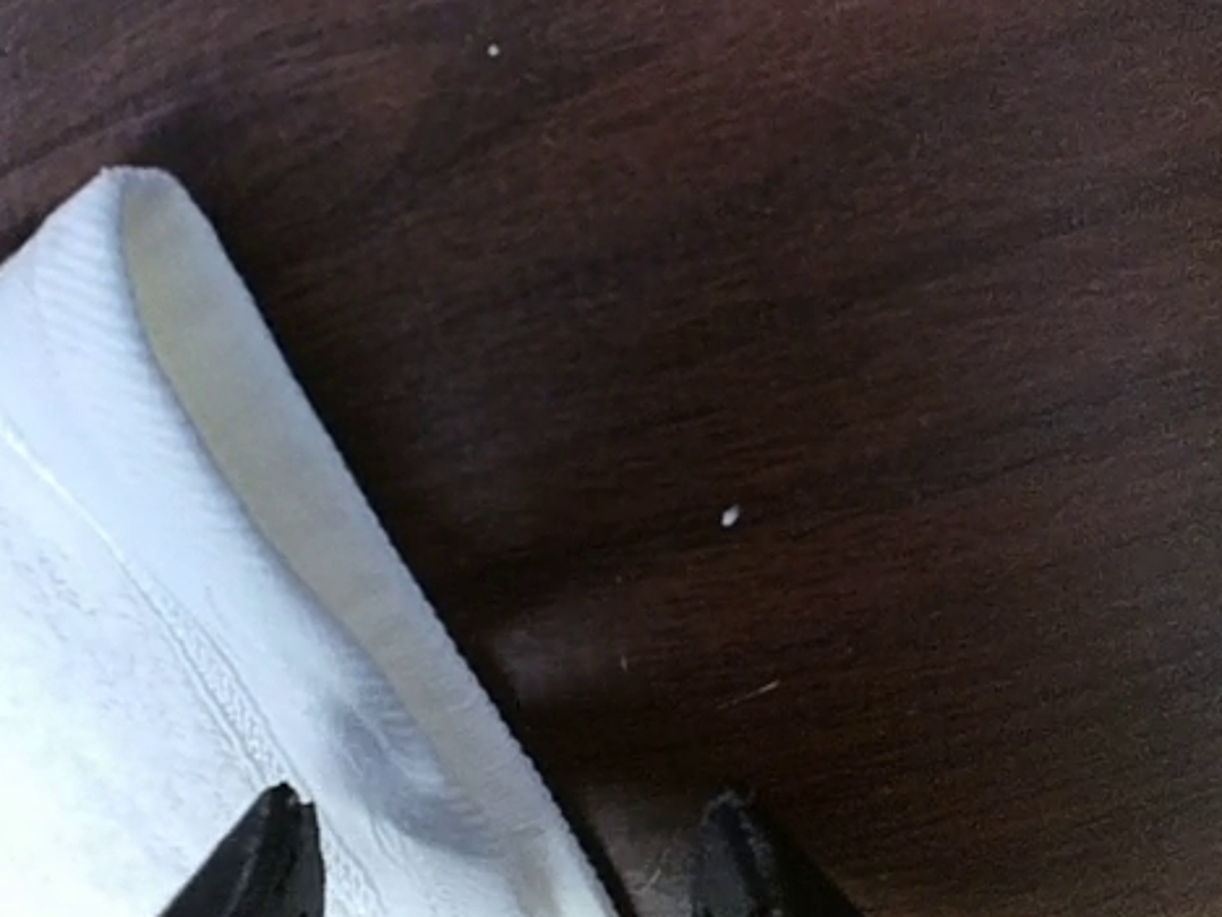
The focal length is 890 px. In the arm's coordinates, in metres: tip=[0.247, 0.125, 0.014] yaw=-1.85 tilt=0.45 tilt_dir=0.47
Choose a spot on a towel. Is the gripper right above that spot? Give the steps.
Towel: at (69, 594)
Spot straight below the gripper: (505, 828)
Gap right in the image ≈ -0.055 m
Gap up in the image ≈ 0.025 m
Image right, in the arm's axes = (cos(yaw), sin(yaw)) = (cos(-1.85), sin(-1.85)) = (-0.276, -0.961)
Image up, in the arm's axes = (-sin(yaw), cos(yaw)) = (0.961, -0.276)
Move = gap right × image right + gap up × image up = -0.055 × (-0.276, -0.961) + 0.025 × (0.961, -0.276) = (0.039, 0.046) m
Goal = tip + move = (0.247, 0.125) + (0.039, 0.046) = (0.286, 0.171) m
Length of the move = √(0.039² + 0.046²) = 0.060 m
Lined up (within 0.02 m)? 0.060 ≥ 0.02, so no
